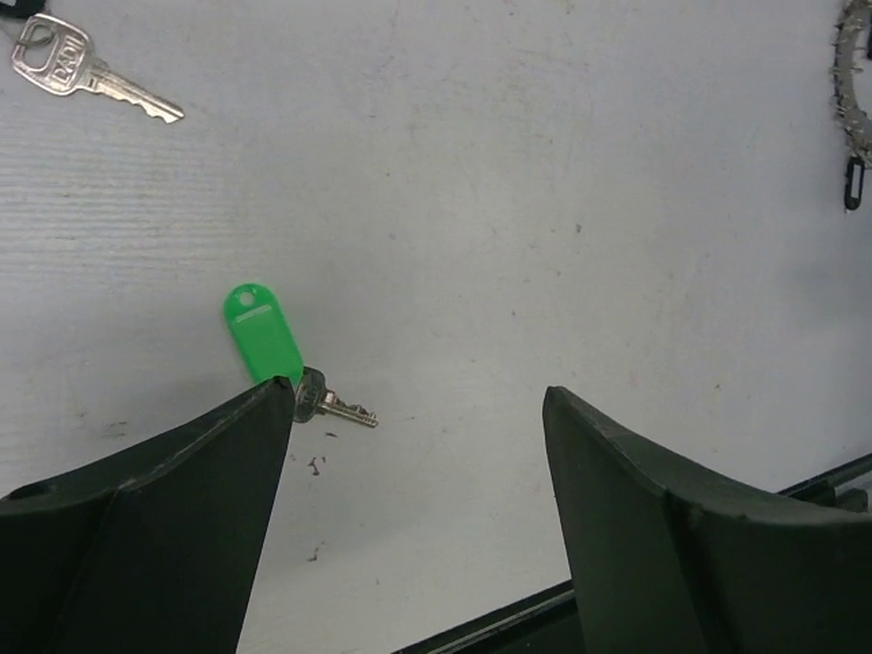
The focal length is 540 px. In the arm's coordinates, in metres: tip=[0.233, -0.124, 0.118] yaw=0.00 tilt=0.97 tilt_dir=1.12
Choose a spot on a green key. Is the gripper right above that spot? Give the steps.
Green key: pixel (263, 334)
Where the gripper would land: (300, 362)
Offset right in the image ≈ -0.016 m
Offset up in the image ≈ 0.013 m
Image right, in the arm's axes = (cos(yaw), sin(yaw)) = (cos(0.00), sin(0.00)) = (1.000, 0.000)
Image up, in the arm's axes = (-sin(yaw), cos(yaw)) = (0.000, 1.000)
Move = offset right · image right + offset up · image up = -0.016 · (1.000, 0.000) + 0.013 · (0.000, 1.000) = (-0.016, 0.013) m
Goal = tip + move = (0.233, -0.124) + (-0.016, 0.013) = (0.217, -0.111) m
Length of the move = √((-0.016)² + 0.013²) = 0.021 m
Lined up (within 0.02 m)? 0.021 ≥ 0.02, so no
